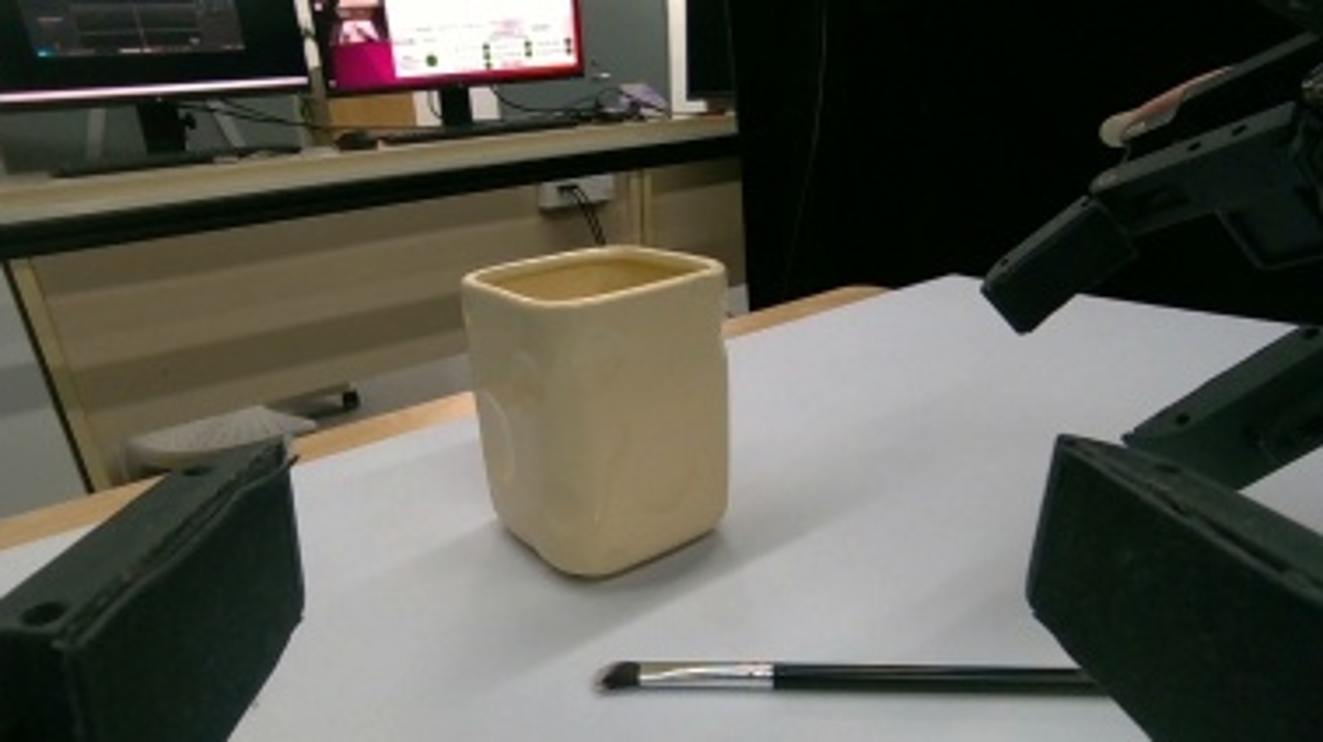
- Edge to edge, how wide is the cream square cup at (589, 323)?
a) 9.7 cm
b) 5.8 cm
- a) 9.7 cm
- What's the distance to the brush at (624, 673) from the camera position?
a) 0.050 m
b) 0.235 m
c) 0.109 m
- b) 0.235 m
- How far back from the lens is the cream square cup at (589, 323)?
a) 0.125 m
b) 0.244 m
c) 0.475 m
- b) 0.244 m
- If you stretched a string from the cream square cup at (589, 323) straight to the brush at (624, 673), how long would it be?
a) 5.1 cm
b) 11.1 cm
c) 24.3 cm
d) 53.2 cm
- b) 11.1 cm
